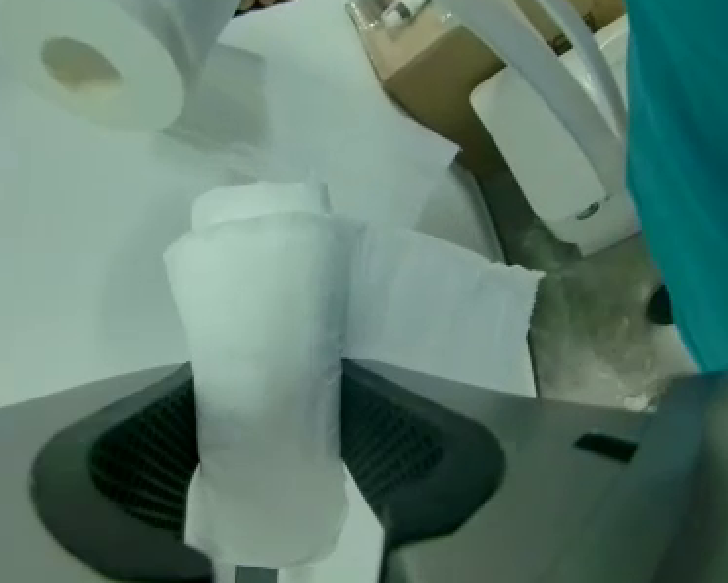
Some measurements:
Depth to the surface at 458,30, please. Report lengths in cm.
54.0 centimetres

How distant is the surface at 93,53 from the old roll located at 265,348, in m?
0.148 metres

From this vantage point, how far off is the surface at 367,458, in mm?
108 millimetres

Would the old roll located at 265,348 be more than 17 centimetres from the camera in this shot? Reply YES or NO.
NO

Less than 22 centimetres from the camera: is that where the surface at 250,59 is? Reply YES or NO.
NO

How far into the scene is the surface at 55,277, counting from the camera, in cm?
11.8 centimetres

